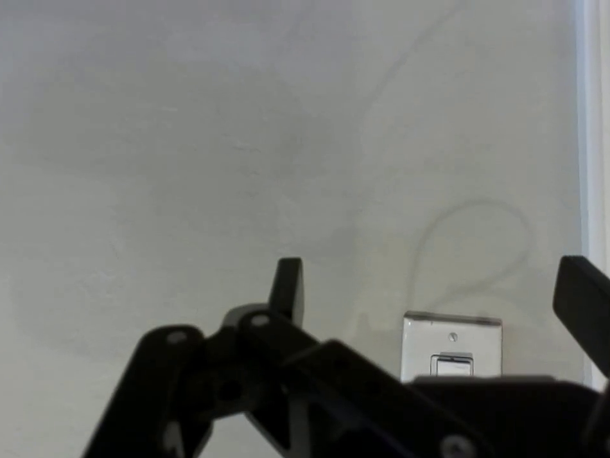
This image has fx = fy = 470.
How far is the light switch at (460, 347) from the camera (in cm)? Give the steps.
Real size ~ 8.1 cm
Endpoints: (401, 346), (502, 348)
Size in pixels = sqrt((502 - 401)**2 + (348 - 346)**2) = 101 px
Distance from the camera = focal length * real size / size in pixels = 470 * 8.1 / 101 = 37.7 cm
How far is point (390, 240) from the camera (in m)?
0.404
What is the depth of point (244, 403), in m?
0.116
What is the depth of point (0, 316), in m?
0.395
